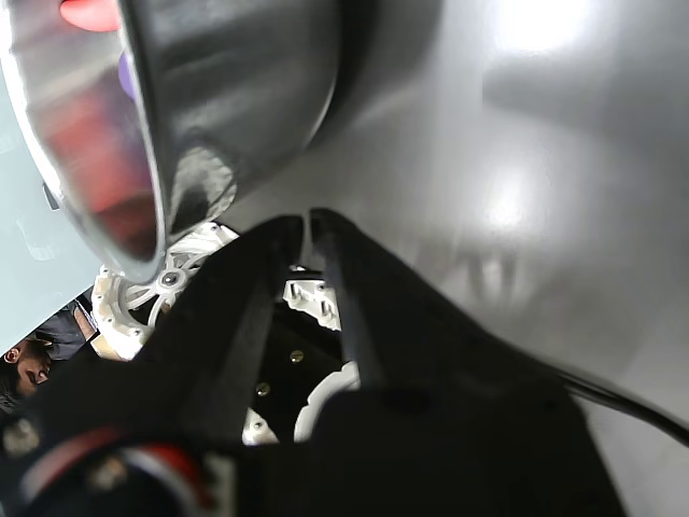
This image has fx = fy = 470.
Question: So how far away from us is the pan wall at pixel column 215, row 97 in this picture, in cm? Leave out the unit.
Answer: 12

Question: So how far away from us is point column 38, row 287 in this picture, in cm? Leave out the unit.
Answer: 49

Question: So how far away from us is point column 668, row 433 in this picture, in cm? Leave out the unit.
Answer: 16

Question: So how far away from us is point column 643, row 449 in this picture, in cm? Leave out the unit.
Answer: 18

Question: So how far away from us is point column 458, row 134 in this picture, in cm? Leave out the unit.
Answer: 17

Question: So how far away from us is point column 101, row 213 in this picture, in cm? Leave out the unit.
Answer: 24

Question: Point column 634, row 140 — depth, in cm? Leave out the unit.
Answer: 12

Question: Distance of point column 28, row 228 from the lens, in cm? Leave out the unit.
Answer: 45

